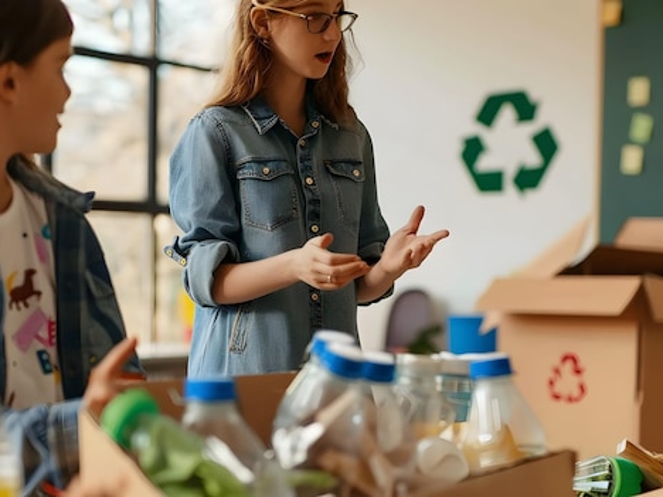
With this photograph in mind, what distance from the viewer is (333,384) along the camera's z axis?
0.83 meters

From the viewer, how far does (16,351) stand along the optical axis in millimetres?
1140

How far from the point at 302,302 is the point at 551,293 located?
0.94 metres

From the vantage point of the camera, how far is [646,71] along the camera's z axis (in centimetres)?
373

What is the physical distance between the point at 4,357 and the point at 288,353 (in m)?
0.62

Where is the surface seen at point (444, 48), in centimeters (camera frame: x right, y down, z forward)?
(45, -81, 430)

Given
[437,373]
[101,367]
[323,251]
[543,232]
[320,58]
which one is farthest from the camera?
[543,232]

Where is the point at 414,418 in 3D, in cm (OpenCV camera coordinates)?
(8, 16, 100)

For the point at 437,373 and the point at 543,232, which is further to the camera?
the point at 543,232

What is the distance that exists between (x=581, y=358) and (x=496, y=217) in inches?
67.4

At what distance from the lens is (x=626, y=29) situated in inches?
149

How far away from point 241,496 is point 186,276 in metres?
0.94

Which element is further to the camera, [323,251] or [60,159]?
[60,159]

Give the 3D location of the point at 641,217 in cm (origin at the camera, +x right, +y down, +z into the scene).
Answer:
(109, -11, 374)

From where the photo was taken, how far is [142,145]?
14.2 feet

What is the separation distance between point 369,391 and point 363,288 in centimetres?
91

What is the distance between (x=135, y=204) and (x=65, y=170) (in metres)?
0.31

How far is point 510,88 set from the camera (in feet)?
13.4

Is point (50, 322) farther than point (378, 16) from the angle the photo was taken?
No

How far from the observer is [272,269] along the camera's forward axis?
1.52 metres

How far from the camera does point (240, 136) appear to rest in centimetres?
169

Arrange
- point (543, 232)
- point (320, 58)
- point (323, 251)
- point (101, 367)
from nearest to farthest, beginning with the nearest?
1. point (101, 367)
2. point (323, 251)
3. point (320, 58)
4. point (543, 232)

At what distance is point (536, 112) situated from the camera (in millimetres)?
3992
